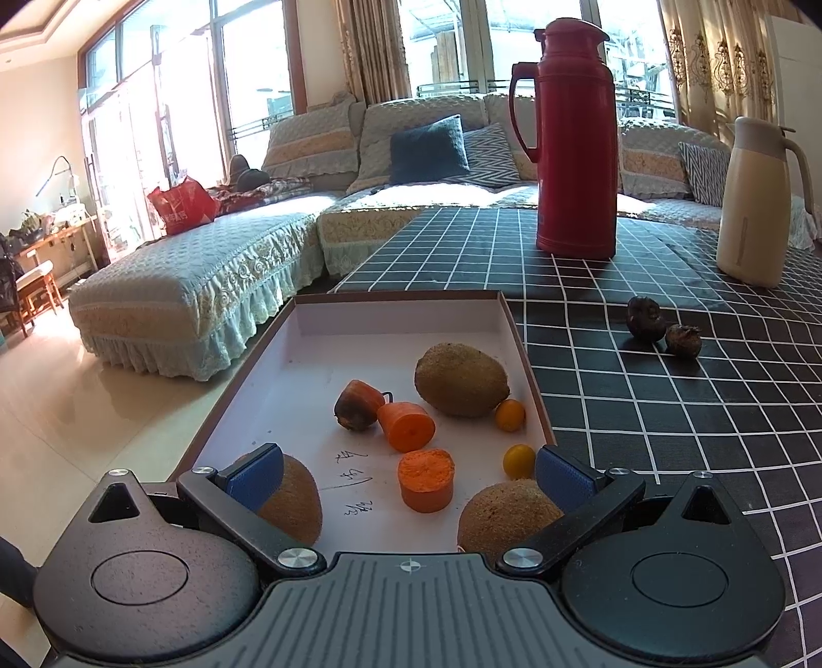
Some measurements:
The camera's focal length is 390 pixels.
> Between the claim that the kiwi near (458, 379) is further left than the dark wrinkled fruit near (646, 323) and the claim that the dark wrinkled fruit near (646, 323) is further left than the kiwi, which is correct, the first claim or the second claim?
The first claim.
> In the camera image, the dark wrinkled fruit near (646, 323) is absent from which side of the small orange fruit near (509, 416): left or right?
Left.
